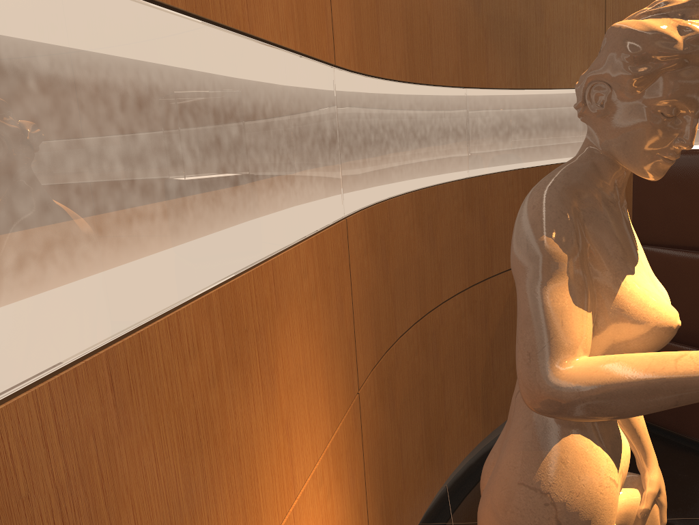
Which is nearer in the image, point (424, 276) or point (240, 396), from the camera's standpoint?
point (240, 396)

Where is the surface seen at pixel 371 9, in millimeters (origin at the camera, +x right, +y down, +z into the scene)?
(70, -803, 1922)

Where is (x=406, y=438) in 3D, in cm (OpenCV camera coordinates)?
(22, 67, 232)

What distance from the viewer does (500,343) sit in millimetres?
3177

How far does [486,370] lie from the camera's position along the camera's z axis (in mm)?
3084

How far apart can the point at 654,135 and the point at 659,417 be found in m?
2.81

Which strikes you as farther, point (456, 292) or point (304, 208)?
point (456, 292)

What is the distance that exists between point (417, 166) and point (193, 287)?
5.31 ft

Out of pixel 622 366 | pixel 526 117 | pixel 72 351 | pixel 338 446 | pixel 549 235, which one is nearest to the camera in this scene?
pixel 72 351

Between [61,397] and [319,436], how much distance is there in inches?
34.6

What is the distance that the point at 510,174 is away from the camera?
311 centimetres

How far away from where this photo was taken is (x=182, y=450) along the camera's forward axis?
84 centimetres

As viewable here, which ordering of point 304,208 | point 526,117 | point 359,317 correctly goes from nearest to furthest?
1. point 304,208
2. point 359,317
3. point 526,117

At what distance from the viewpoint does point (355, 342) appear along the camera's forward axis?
1757mm

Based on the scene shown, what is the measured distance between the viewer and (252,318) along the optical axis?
3.50 ft

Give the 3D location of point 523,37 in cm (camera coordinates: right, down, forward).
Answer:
(88, -114, 307)

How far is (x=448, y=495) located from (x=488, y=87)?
1931 millimetres

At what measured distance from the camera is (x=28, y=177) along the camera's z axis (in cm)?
58

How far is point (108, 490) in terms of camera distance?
2.24 feet

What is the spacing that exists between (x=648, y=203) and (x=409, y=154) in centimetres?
153

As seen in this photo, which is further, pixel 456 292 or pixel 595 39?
pixel 595 39

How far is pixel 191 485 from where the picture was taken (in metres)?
0.86

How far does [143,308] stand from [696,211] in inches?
113
